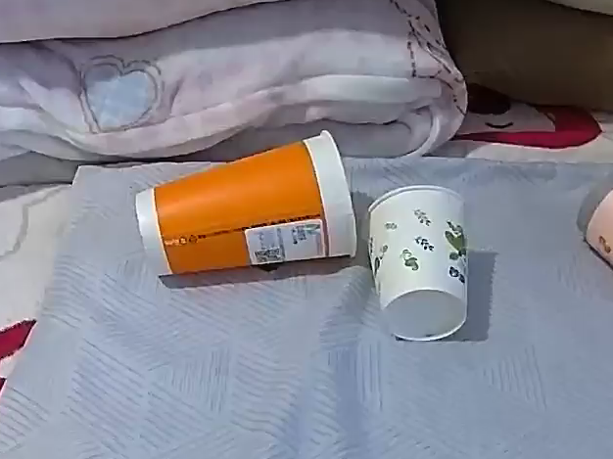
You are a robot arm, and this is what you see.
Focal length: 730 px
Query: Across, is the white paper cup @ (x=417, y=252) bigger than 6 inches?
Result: no
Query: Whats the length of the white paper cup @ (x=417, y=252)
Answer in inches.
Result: 3.8 inches
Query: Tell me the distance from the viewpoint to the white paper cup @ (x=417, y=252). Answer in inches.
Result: 16.7 inches
